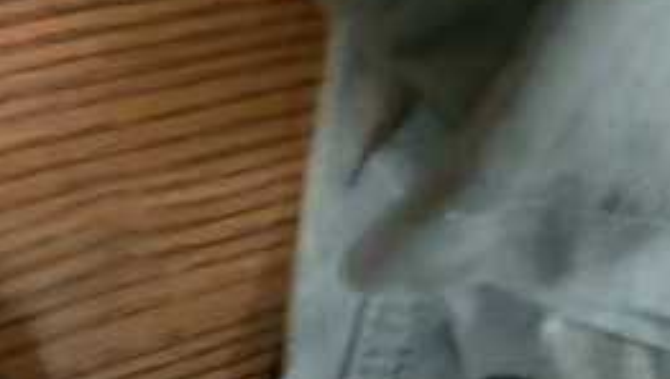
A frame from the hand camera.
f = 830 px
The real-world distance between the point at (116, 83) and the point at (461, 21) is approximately 4.1 cm.
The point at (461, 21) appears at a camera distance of 10.1 cm.
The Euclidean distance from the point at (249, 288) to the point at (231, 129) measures 2.2 cm.
